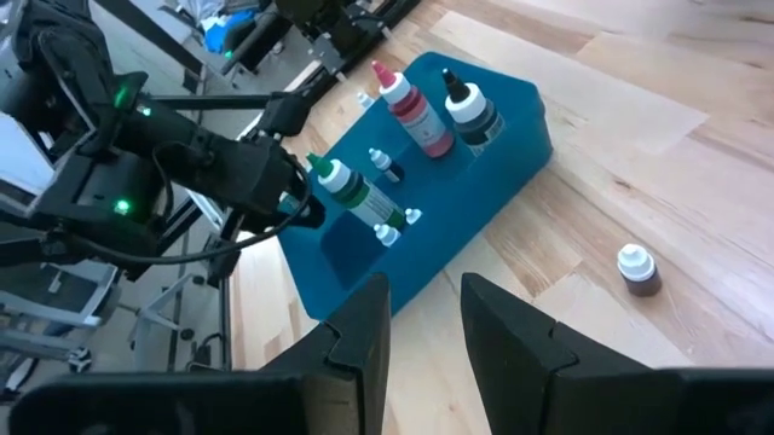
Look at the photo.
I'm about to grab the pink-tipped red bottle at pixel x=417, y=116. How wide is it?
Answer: About 3.3 cm.
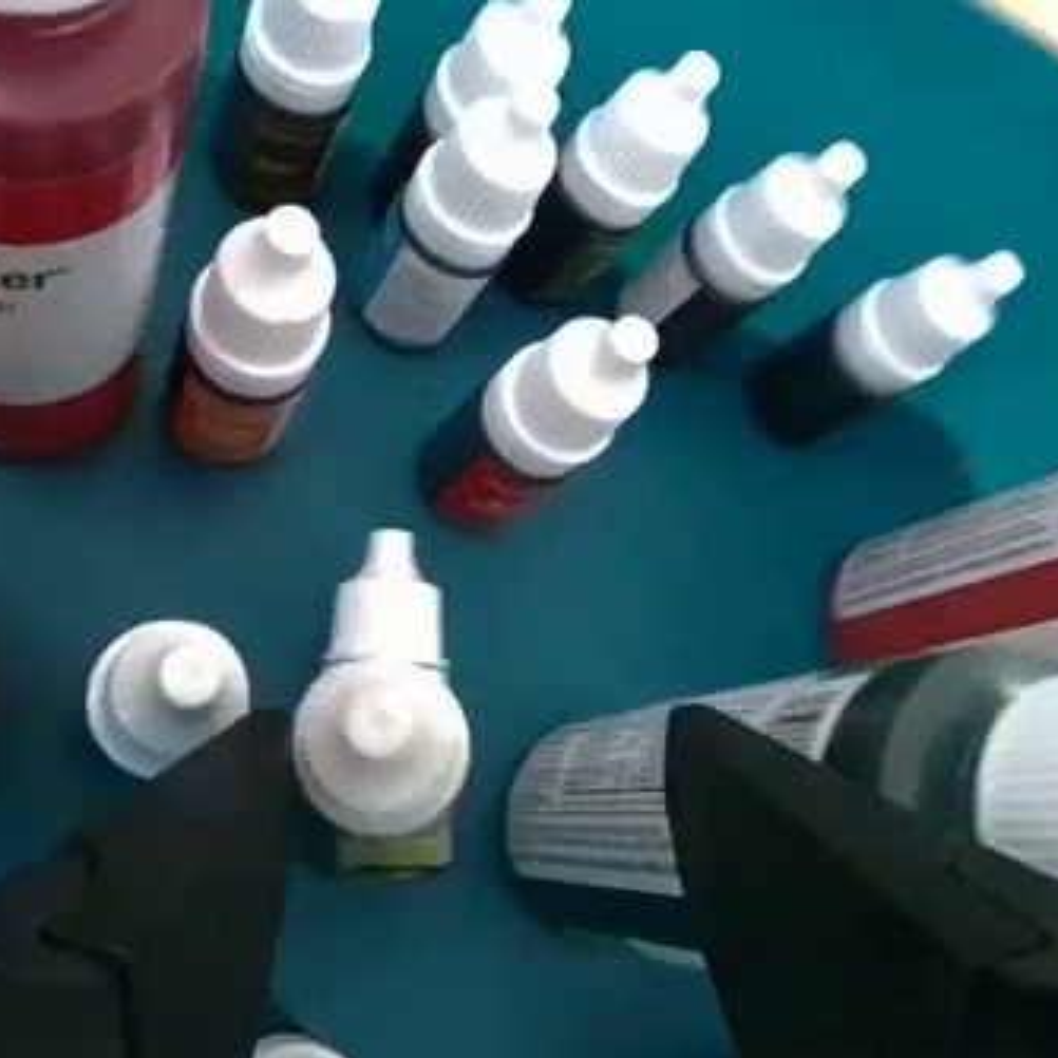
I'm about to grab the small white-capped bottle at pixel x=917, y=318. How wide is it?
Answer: About 1.7 cm.
